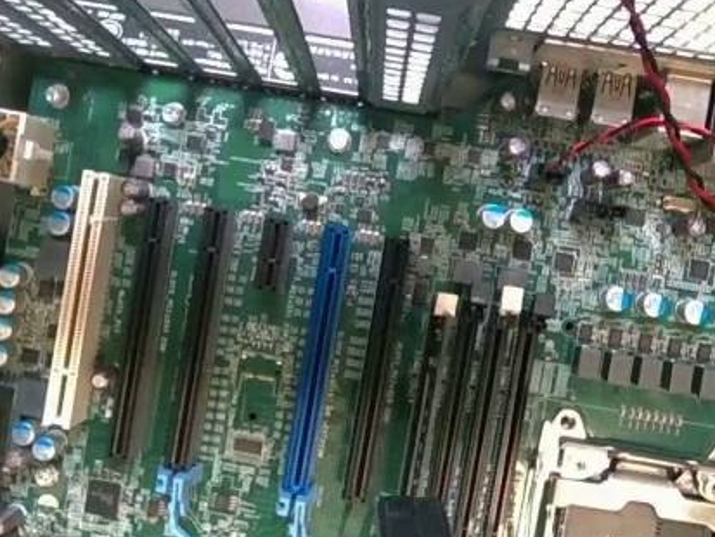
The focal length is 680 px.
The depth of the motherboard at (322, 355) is 0.23 m.
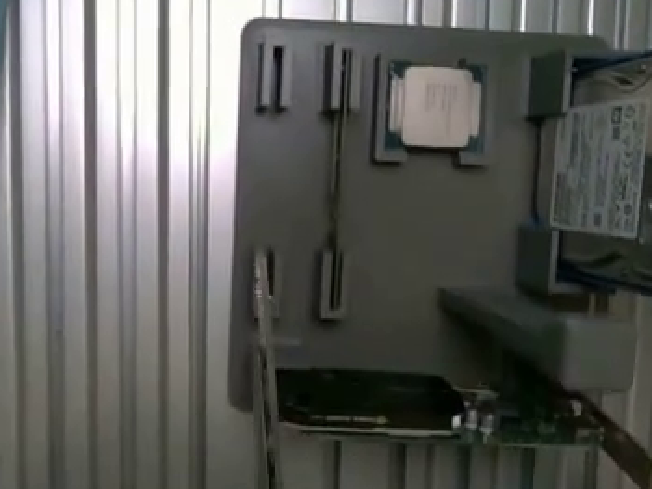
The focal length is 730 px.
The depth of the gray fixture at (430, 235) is 0.42 m.
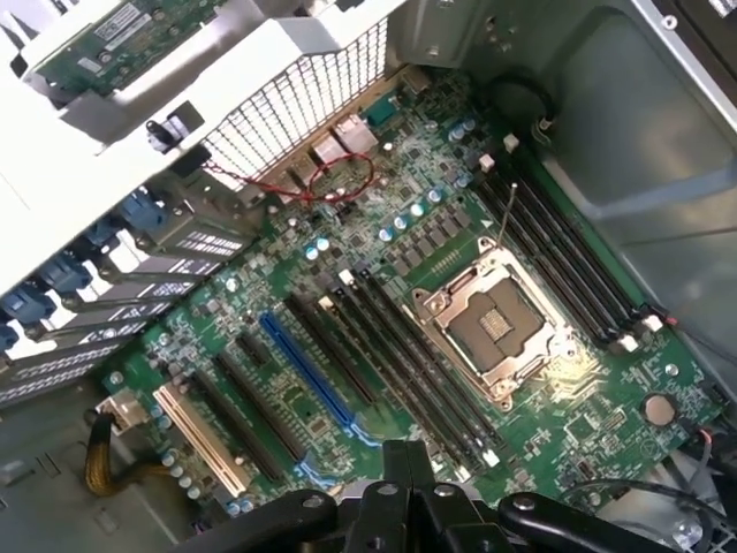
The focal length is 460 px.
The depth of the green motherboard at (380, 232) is 0.29 m.
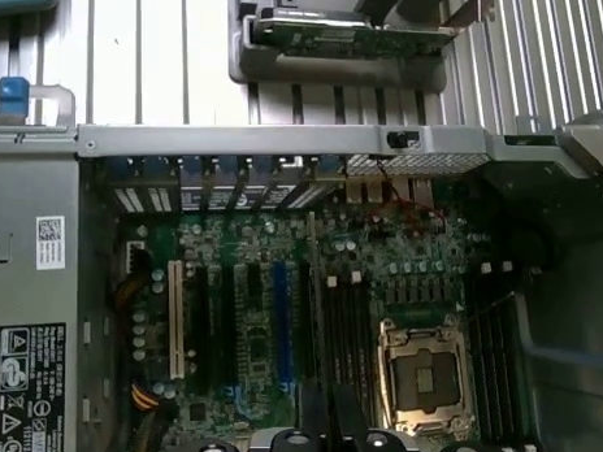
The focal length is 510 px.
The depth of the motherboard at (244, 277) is 0.41 m.
